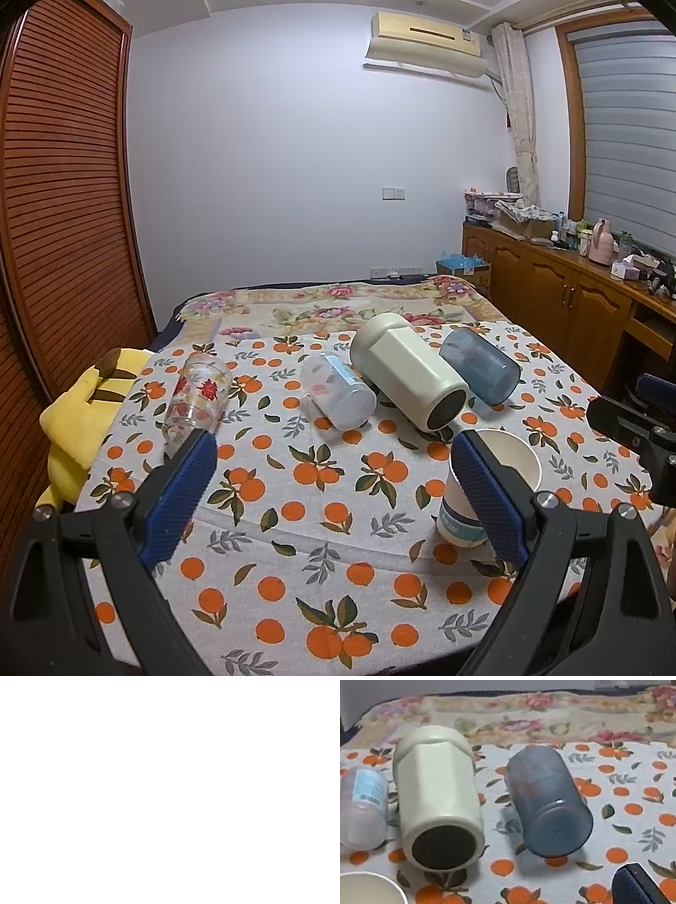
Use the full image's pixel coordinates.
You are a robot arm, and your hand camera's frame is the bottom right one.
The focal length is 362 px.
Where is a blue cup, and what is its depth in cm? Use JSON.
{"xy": [549, 802], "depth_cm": 29.2}
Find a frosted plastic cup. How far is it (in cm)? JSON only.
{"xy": [362, 805], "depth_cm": 32.9}
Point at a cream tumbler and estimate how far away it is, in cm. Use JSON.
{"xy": [437, 797], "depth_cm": 29.2}
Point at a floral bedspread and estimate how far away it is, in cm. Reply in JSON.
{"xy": [592, 712], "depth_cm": 128.0}
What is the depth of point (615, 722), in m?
1.180
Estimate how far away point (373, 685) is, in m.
2.417
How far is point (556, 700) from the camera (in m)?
1.416
